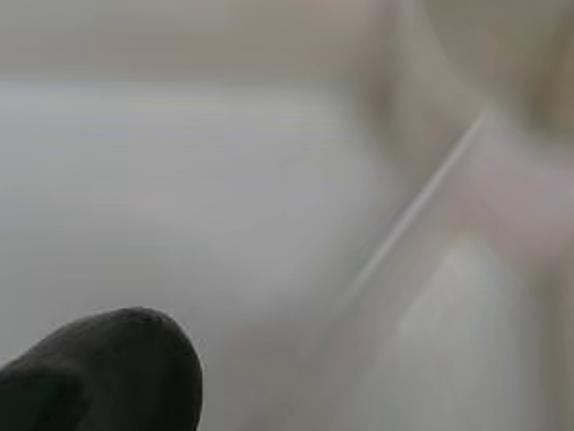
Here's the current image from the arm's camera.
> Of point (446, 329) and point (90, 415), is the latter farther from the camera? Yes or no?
no
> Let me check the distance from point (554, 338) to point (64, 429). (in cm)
~10.2 centimeters
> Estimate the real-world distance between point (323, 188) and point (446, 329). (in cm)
~3.6 centimeters
